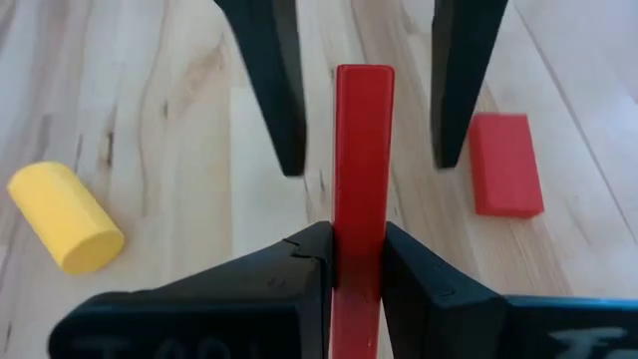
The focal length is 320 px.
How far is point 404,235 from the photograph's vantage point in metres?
0.092

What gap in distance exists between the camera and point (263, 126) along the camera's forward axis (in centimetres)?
21.2

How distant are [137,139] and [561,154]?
0.884 feet

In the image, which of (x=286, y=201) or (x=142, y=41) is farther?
(x=142, y=41)

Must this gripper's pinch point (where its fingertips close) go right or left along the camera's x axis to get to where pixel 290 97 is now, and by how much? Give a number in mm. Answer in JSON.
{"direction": "left", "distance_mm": 19}

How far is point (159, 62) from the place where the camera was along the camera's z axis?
0.238m

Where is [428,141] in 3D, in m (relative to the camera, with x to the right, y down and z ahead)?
(0.066, -0.026, 0.203)

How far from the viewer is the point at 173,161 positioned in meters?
0.205

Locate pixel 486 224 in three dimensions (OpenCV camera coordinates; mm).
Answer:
(92, 24, 180)

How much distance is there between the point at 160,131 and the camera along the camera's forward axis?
214 millimetres

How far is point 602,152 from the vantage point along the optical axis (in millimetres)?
194

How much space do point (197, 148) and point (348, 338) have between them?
0.157 metres

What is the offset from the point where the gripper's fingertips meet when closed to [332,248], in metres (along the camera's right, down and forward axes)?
(-0.007, -0.001, -0.022)

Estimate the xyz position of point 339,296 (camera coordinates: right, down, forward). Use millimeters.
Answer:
(5, 33, 94)

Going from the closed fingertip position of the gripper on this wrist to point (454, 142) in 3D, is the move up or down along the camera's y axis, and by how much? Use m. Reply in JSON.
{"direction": "up", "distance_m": 0.030}

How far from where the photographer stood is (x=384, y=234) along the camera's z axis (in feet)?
0.299

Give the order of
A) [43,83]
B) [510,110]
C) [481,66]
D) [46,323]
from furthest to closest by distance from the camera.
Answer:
[43,83] > [510,110] > [46,323] > [481,66]

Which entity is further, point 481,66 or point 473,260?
point 473,260

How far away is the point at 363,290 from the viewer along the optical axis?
0.094 m

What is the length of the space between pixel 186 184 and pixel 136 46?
13.0 centimetres

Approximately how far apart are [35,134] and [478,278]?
0.294 m

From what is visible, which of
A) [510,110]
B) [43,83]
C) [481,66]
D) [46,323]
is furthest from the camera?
[43,83]

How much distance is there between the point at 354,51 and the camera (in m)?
0.234

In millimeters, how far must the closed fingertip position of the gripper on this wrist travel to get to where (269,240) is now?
84

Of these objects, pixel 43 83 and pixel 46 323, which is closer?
pixel 46 323

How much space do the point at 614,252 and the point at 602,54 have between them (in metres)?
0.143

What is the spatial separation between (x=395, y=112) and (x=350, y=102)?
0.459ft
